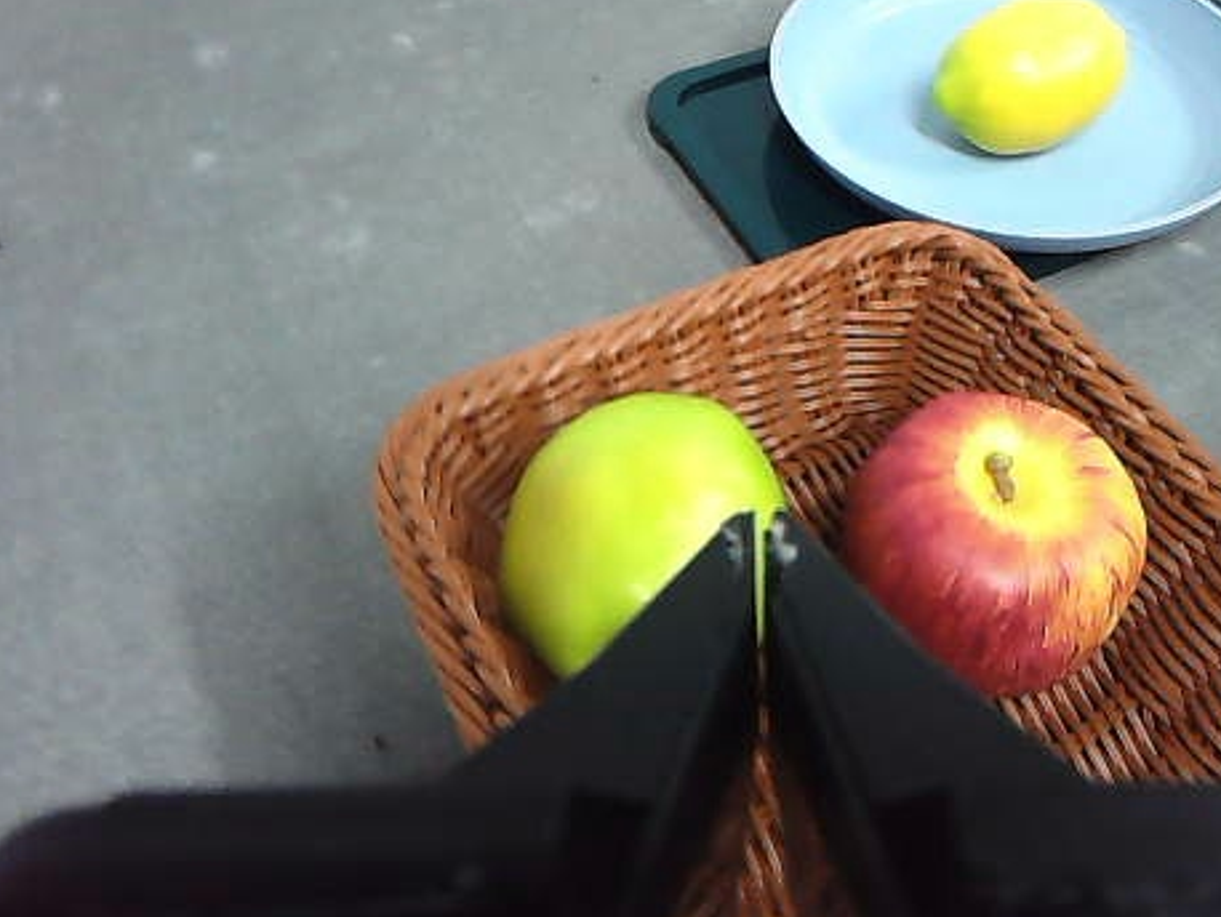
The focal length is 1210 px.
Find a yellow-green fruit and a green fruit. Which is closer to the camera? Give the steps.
Yellow-green fruit: at (1035, 67), depth ≈ 46.4 cm
Green fruit: at (619, 499), depth ≈ 28.4 cm
Compare the depths: 28.4 < 46.4
Answer: green fruit
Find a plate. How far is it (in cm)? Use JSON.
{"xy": [1187, 126], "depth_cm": 51.3}
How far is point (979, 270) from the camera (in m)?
0.370
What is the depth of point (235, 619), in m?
0.351
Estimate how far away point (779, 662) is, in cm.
10.9
